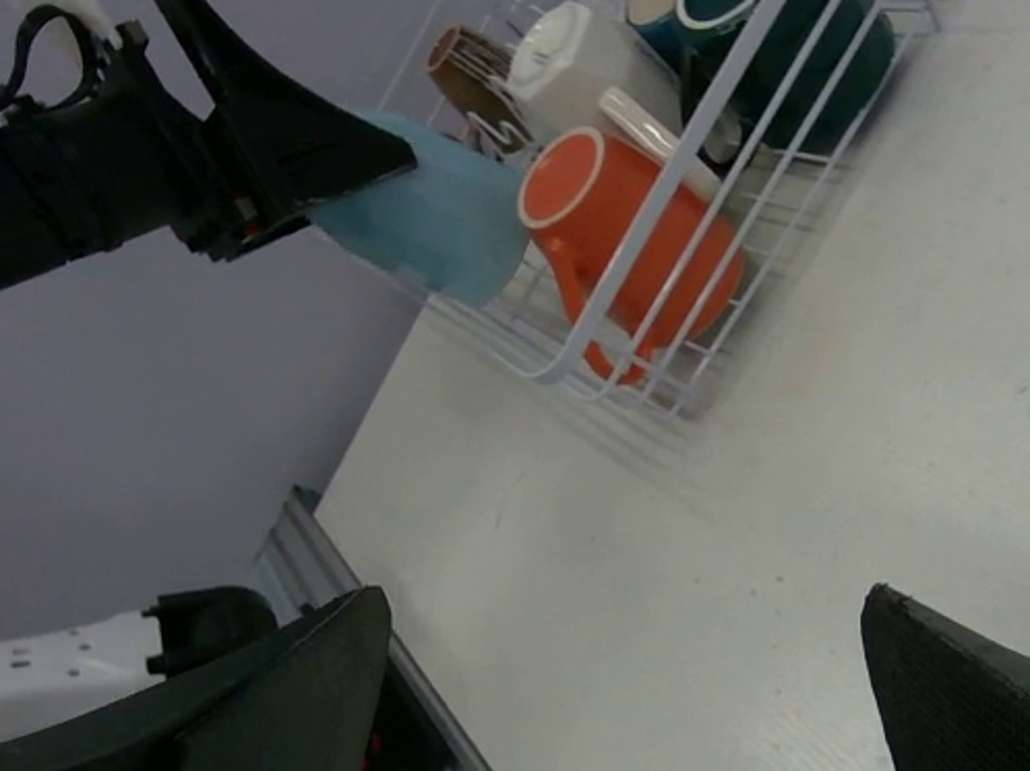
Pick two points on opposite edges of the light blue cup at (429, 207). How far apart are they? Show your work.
Real size ≈ 7.5 cm
Edge pixels: (397, 273), (460, 145)
Apparent size = √((460 - 397)² + (273 - 145)²) = 143 px
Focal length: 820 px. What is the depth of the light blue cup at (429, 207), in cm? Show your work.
Depth = focal length · real size / apparent size = 820 · 7.5 / 143 = 43.0 cm
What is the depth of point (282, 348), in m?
0.728
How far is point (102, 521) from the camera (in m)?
0.698
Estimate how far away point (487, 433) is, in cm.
59.6
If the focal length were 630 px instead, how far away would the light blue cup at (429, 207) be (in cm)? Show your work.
Depth = focal length · real size / apparent size = 630 · 7.5 / 143 = 33.0 cm
